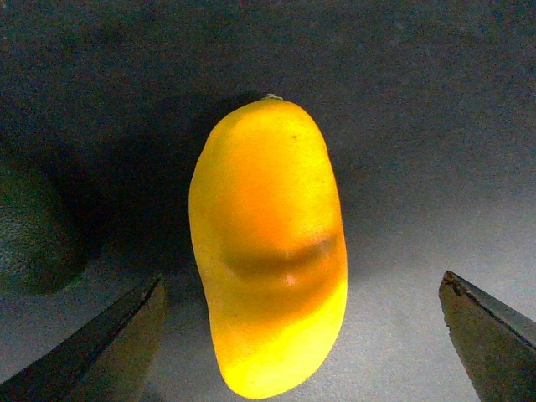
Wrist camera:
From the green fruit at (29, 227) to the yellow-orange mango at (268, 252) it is 8.8 cm.
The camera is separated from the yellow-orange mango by 11.0 cm.
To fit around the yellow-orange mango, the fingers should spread 5.6 cm.
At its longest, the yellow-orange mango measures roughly 10.6 cm.
